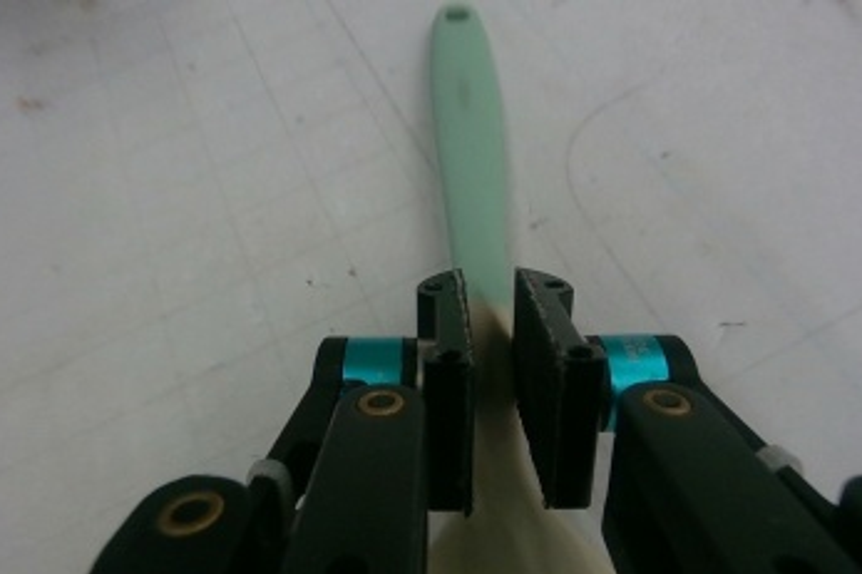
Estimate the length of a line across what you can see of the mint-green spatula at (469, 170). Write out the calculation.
True size ≈ 1.8 cm
Edge pixels: (441, 174), (507, 165)
Size in pixels = √((507 - 441)² + (174 - 165)²) = 67 px
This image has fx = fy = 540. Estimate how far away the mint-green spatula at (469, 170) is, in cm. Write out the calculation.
Distance from the camera = focal length · true size / size in pixels = 540 · 1.8 / 67 = 14.5 cm
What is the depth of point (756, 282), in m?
0.12
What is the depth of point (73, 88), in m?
0.18
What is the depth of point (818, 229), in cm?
12.4
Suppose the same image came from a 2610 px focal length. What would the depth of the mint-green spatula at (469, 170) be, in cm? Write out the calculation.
Distance from the camera = focal length · true size / size in pixels = 2610 · 1.8 / 67 = 70.1 cm
